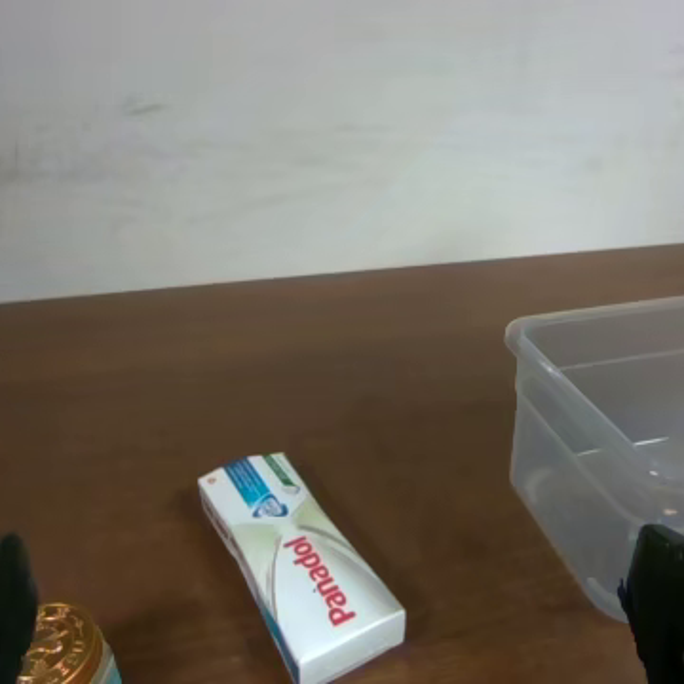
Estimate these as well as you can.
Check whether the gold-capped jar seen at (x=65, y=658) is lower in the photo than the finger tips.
Yes.
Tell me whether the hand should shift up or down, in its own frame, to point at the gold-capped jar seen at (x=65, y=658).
To aim directly at the gold-capped jar seen at (x=65, y=658), the end effector must shift, in its own frame, down.
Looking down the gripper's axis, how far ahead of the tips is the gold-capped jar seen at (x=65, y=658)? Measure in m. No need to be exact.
Projected onto the approach axis, the distance from the fingertips to the gold-capped jar seen at (x=65, y=658) comes to 0.07 m.
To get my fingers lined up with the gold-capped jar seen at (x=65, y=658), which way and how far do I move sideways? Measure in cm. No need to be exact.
Measured sideways from the fingers, the position of the gold-capped jar seen at (x=65, y=658) is 9 cm to the left.
